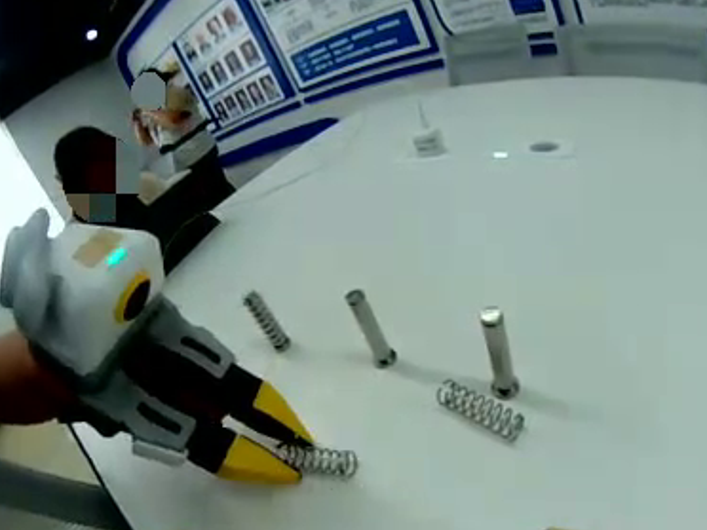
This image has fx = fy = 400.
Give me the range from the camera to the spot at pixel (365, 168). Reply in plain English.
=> Looks like 25.8 inches.
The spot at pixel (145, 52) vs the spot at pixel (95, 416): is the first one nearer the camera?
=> Nope.
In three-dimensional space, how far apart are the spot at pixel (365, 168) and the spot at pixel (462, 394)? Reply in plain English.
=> About 19.8 inches apart.
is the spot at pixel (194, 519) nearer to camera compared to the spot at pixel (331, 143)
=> Yep.
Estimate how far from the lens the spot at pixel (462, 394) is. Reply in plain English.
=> I'd say 8.4 inches.
